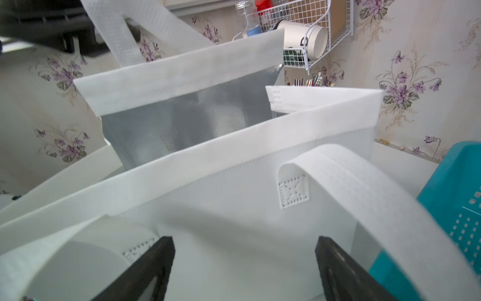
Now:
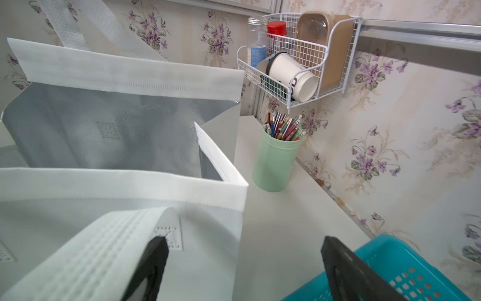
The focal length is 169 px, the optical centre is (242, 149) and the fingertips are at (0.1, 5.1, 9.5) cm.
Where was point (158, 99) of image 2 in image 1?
[210, 91]
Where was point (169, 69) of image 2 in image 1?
[218, 52]
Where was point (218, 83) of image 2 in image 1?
[262, 51]
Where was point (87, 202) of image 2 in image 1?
[226, 173]
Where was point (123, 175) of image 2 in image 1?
[261, 128]
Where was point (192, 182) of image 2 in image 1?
[324, 111]
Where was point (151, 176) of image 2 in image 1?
[285, 119]
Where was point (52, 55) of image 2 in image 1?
[115, 80]
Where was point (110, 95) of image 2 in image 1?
[168, 103]
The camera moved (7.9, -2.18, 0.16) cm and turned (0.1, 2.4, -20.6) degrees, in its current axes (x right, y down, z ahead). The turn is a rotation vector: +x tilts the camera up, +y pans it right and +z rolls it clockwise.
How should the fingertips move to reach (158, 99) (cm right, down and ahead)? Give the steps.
Same point in image 1: (210, 91)
Lens distortion: small
Corrected for the turn = (210, 91) rotated by (-0.1, -2.4, 20.6) degrees = (225, 82)
Shift in x = 225 - 158 = 67 px
Pixels from centre = 225 - 242 = -17 px
Depth = (focal length * move right - pixels from centre * move ahead) / shift = (169 * 7.9 - (-17) * 0.16) / 67 = (1335.1 - (-2.72)) / 67 = 1337.82 / 67 = 20.0 cm
Right of the camera ~ -9.9 cm
Down from the camera ~ -5.5 cm
From the fingertips = (right, down, depth) - fingertips = (-9.9, -5.5, 20.0) - (0.1, 5.1, 9.5) = (-10.0, -10.6, 10.5) cm
Would the fingertips close on that exact spot? no
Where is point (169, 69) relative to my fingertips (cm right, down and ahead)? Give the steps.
Same point in image 1: (218, 52)
Lens distortion: small
Corrected for the turn = (218, 52) rotated by (-0.1, -2.4, 20.6) degrees = (247, 49)
Shift in x = 247 - 169 = 78 px
Pixels from centre = 247 - 242 = 5 px
Depth = (focal length * move right - pixels from centre * move ahead) / shift = (169 * 7.9 - 5 * 0.16) / 78 = (1335.1 - 0.8) / 78 = 1334.3 / 78 = 17.1 cm
Right of the camera ~ -7.4 cm
Down from the camera ~ -7.6 cm
From the fingertips = (right, down, depth) - fingertips = (-7.4, -7.6, 17.1) - (0.1, 5.1, 9.5) = (-7.5, -12.7, 7.6) cm
Would the fingertips close on that exact spot? no
